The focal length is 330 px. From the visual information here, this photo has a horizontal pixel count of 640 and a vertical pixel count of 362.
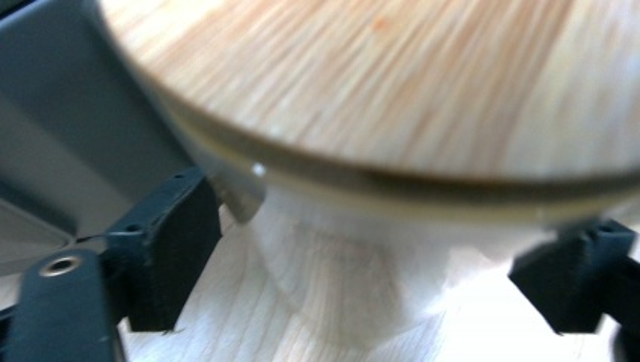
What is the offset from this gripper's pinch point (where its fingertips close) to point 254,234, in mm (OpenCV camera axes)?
(-45, 26, 61)

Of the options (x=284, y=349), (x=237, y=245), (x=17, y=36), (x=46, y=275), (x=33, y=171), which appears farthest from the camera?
(x=237, y=245)

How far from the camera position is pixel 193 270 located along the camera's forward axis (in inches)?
3.33

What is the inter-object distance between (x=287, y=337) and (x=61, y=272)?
0.390 feet

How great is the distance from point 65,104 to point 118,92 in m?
0.017

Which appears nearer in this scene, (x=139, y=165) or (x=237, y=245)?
(x=139, y=165)

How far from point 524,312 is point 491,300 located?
0.052ft

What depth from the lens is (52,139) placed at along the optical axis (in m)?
0.103

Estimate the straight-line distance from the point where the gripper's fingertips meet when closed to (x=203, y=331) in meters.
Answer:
0.111

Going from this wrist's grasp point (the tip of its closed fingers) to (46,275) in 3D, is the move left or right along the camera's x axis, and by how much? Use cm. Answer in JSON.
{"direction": "left", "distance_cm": 6.1}

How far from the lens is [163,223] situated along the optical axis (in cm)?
7.2

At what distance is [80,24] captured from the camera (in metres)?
0.081

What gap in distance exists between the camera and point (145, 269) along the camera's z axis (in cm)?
6.8

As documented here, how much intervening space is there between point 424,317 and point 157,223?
0.131 metres

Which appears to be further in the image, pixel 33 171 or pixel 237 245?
pixel 237 245

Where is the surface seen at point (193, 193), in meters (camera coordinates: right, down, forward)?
(-0.032, 0.003, 0.084)

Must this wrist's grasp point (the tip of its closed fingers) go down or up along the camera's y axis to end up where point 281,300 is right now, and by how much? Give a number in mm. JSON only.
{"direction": "down", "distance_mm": 59}

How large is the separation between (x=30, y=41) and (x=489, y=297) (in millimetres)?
203

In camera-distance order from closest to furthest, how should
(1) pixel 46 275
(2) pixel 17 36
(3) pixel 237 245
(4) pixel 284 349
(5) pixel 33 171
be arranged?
1. (1) pixel 46 275
2. (2) pixel 17 36
3. (5) pixel 33 171
4. (4) pixel 284 349
5. (3) pixel 237 245

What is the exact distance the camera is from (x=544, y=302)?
0.080 meters

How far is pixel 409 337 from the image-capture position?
0.157m

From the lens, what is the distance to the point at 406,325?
0.490 ft

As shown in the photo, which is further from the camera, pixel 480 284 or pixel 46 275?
pixel 480 284

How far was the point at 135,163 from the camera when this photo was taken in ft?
0.410

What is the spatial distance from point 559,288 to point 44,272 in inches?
4.29

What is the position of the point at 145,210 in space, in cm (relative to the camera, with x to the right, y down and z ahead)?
(-4.0, 0.7, 7.4)

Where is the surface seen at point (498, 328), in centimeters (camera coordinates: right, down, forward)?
(8.6, 7.1, 15.7)
